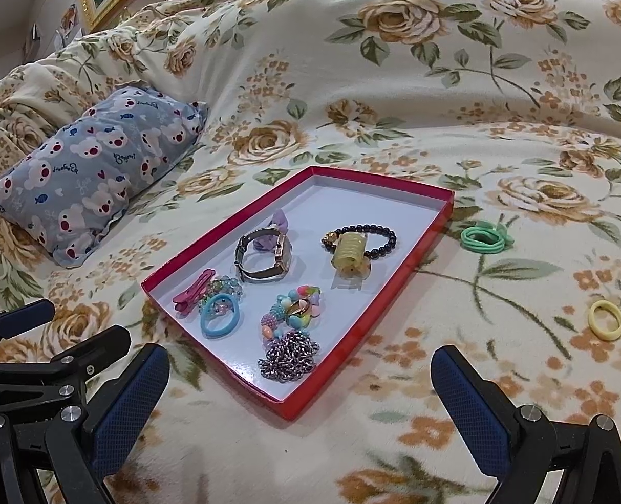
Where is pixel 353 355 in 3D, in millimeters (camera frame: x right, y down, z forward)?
(31, 73, 213)

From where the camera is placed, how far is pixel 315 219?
1.231 feet

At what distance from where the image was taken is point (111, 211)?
1.902 feet

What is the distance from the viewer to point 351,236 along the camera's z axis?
28.2 cm

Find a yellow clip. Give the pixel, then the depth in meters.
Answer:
(350, 252), 0.268 meters

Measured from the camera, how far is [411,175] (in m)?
0.435

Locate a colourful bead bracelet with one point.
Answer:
(291, 310)

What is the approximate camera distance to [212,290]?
29.3 centimetres

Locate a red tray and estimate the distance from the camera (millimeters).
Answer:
(435, 223), 286 millimeters

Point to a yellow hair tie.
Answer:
(605, 320)

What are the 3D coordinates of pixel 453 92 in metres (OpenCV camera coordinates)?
(0.267, -0.295, 0.487)

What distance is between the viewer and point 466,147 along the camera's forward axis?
0.452m

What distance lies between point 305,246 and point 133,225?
16.26 inches

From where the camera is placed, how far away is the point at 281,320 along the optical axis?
0.251 meters

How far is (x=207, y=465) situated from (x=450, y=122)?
619 millimetres

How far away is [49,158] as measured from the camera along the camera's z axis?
0.469m

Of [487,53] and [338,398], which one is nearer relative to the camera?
[338,398]

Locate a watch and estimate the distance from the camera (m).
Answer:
(263, 255), 0.338 m

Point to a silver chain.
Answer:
(288, 356)

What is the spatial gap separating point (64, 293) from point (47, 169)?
27.7 cm

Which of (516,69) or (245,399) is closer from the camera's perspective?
(245,399)

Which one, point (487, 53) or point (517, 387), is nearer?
point (517, 387)

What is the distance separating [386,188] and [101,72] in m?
0.905
